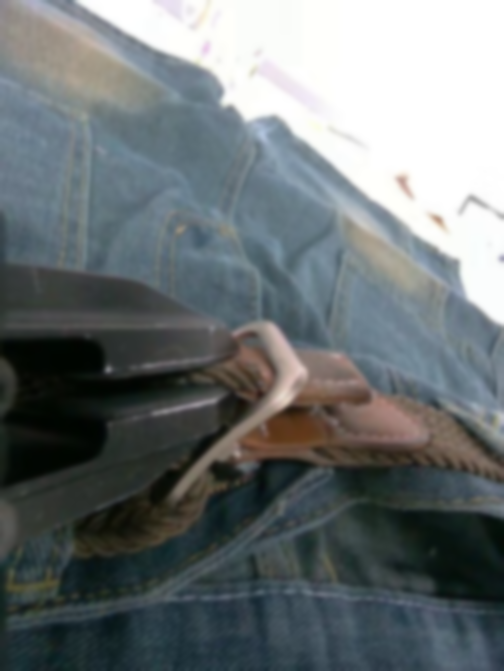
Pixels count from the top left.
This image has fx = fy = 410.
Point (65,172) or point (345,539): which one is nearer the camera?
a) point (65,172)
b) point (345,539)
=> b) point (345,539)
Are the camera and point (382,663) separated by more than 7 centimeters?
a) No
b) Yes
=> b) Yes
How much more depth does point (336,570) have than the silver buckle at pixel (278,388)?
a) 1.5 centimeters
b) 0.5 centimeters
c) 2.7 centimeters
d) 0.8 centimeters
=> c) 2.7 centimeters
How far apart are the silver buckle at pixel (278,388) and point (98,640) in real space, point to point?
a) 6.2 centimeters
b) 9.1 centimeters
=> a) 6.2 centimeters
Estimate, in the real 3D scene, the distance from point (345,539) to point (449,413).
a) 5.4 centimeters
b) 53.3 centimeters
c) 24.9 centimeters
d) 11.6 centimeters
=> a) 5.4 centimeters
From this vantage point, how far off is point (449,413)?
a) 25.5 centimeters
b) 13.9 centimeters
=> b) 13.9 centimeters
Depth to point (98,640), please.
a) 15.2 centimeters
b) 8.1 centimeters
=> b) 8.1 centimeters
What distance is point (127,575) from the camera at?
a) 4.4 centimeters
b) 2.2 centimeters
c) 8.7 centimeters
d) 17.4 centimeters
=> c) 8.7 centimeters
